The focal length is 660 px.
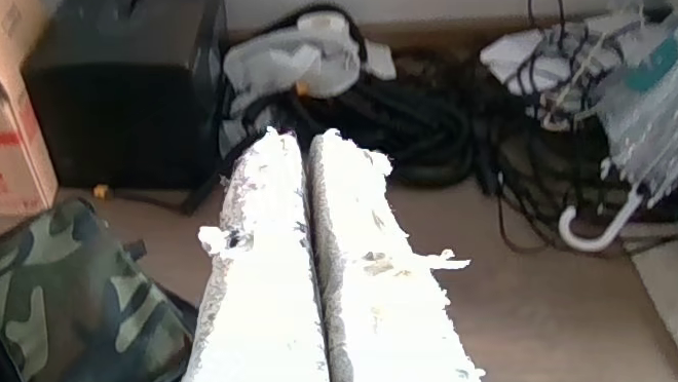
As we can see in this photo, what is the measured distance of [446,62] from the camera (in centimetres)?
136.7

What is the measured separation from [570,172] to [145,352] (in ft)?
2.483

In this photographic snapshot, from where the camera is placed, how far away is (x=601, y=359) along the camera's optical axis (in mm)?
889

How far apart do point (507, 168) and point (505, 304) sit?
0.872ft

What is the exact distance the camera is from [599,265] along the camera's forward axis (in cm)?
100.4

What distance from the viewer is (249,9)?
1.321 m

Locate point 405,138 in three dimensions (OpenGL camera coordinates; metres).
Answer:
(0.105, 0.087, -1.142)

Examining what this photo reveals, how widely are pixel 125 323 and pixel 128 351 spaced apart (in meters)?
0.033

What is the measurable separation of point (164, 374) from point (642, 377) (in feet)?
1.933

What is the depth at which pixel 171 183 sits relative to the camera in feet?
3.539

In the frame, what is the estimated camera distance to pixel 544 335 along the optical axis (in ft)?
2.994

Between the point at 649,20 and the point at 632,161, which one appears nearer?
the point at 632,161

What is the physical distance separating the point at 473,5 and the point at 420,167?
42.3 cm

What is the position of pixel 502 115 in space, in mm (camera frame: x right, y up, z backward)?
(281, 132, -1222)

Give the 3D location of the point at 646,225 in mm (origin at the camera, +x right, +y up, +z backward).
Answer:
(446, -52, -1045)

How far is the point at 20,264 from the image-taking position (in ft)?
2.430

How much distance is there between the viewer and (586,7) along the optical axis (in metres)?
1.386

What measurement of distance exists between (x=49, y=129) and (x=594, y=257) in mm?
841

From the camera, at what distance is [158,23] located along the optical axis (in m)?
1.004

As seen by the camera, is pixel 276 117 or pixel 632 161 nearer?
pixel 632 161

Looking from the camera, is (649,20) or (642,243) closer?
(642,243)
